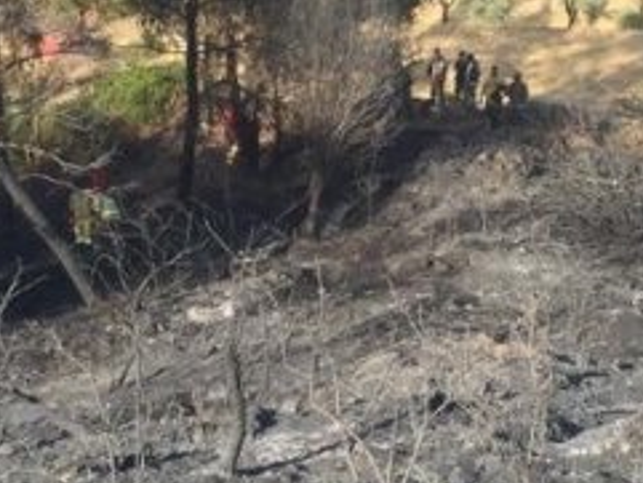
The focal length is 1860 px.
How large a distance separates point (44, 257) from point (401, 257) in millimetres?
4622

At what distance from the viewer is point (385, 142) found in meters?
20.9

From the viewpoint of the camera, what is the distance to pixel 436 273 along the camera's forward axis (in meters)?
16.7

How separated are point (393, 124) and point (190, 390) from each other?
8.90 m

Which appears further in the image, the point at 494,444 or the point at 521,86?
the point at 521,86

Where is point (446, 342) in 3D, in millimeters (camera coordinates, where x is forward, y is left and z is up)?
(13005, -881, -711)

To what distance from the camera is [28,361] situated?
15.6 meters

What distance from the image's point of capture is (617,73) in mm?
28878

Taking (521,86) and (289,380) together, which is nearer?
(289,380)

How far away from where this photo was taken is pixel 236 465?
10.8 metres

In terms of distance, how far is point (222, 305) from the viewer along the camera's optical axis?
16548mm

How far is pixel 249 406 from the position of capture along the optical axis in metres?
11.9

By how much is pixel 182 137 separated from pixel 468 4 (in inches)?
596

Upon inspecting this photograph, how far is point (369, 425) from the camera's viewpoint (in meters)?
11.6

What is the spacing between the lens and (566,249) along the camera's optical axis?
16696mm

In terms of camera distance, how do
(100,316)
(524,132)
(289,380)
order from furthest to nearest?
1. (524,132)
2. (100,316)
3. (289,380)

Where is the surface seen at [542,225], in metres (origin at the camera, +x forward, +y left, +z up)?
(17.51, -2.09, 0.15)

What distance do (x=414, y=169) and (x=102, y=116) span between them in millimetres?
5370

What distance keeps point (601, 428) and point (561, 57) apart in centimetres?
1975

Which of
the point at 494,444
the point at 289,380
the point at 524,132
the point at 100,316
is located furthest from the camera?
the point at 524,132

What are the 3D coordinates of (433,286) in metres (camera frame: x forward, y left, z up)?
(16.11, -0.97, -0.39)

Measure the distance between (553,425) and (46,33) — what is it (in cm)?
1303
